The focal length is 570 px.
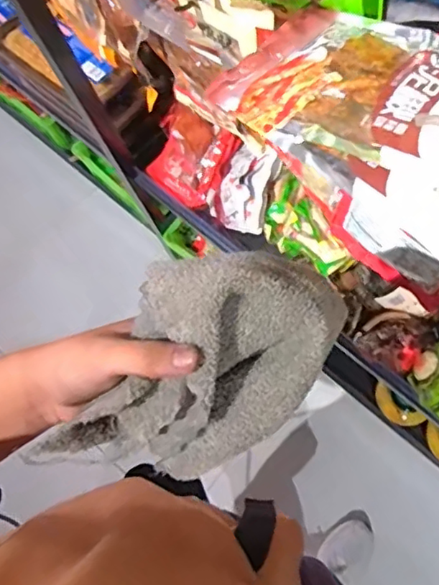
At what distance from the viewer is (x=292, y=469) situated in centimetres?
145.4

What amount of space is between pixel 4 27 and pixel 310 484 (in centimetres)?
121.9

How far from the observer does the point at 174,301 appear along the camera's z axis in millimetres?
359

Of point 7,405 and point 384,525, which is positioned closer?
point 7,405

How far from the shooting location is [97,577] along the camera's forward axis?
0.34m

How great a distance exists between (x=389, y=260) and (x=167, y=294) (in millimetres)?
440

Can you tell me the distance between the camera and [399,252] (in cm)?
69.3

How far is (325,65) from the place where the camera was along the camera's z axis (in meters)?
0.42

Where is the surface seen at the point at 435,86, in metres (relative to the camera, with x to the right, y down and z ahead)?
(0.157, -0.149, 0.377)

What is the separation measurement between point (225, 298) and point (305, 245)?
1.977 feet

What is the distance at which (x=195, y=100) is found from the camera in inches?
34.43

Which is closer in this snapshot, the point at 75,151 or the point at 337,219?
the point at 337,219

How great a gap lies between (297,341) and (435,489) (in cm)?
117.2

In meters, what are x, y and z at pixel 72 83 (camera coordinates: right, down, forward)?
(-0.240, -0.360, 0.986)

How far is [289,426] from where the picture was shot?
1477mm

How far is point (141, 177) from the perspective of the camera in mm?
1124

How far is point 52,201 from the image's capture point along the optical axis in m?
2.48

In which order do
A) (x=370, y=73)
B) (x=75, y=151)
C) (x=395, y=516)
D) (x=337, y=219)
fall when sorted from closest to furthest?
(x=370, y=73)
(x=337, y=219)
(x=395, y=516)
(x=75, y=151)

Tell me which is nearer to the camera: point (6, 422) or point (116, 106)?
point (6, 422)

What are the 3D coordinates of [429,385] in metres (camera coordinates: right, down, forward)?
(0.335, 0.143, 0.872)

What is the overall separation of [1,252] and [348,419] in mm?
1688

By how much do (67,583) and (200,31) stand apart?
1.861ft

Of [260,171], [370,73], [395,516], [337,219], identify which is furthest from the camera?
[395,516]
